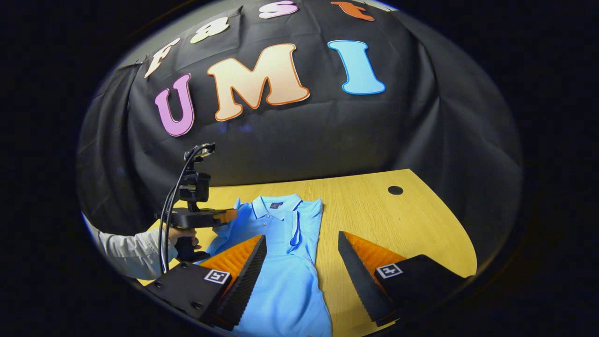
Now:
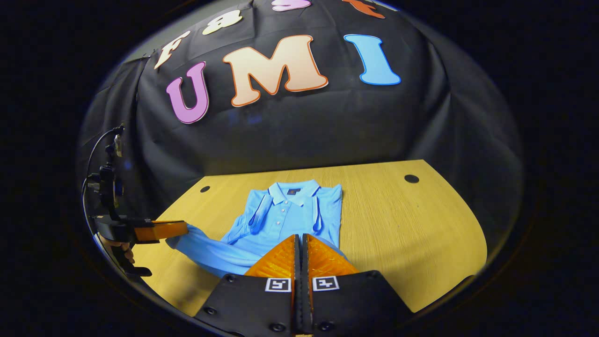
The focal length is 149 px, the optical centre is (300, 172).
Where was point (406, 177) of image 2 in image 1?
[390, 188]
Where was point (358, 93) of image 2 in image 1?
[340, 104]
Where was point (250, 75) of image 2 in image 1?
[232, 88]
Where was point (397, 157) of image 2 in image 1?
[382, 167]
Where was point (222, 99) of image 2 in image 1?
[206, 112]
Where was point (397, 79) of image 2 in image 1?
[381, 87]
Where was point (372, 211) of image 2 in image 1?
[351, 225]
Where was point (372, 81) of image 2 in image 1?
[354, 91]
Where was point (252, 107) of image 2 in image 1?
[236, 121]
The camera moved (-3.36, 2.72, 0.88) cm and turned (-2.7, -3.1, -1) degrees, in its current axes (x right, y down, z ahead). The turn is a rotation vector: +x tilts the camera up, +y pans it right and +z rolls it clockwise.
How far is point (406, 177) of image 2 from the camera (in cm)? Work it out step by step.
Same point in image 1: (390, 188)
Lens distortion: too large to triangulate
Depth by eye ≈ 40.3 cm
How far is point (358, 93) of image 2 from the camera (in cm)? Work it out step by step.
Same point in image 1: (340, 104)
Lens distortion: too large to triangulate
Depth by eye ≈ 41.6 cm
